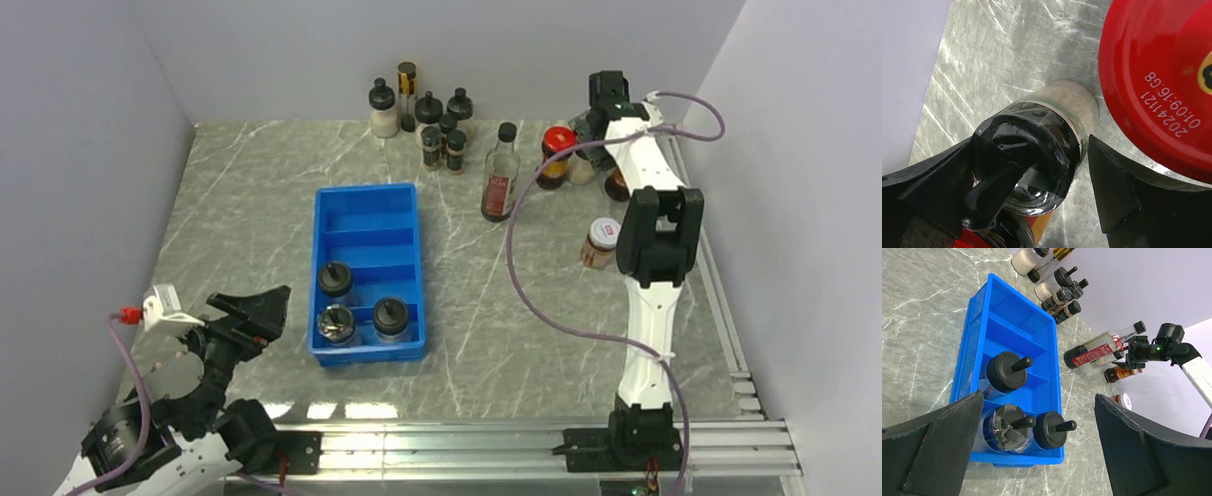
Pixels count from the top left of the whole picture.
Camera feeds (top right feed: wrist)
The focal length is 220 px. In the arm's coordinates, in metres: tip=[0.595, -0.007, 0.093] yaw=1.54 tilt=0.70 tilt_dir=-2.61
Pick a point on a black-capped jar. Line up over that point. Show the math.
Black-capped jar: at (1025, 154)
Spot straight below the gripper: (1032, 141)
Error right in the image: about 0.014 m (measured parallel to the ground, though from here the point appears left of the landing spot)
Error up in the image: about 0.009 m (measured parallel to the ground, though from here the point appears below the landing spot)
Image right, in the arm's axes = (cos(yaw), sin(yaw)) = (cos(1.54), sin(1.54)) = (0.031, 1.000)
Image up, in the arm's axes = (-sin(yaw), cos(yaw)) = (-1.000, 0.031)
Move = error right * image right + error up * image up = 0.014 * (0.031, 1.000) + 0.009 * (-1.000, 0.031) = (-0.009, 0.014) m
Target = tip + move = (0.595, -0.007) + (-0.009, 0.014) = (0.586, 0.007) m
Length of the move = sqrt((-0.009)^2 + 0.014^2) = 0.017 m
Lined up already (within 0.02 m)? 0.017 < 0.02, so yes
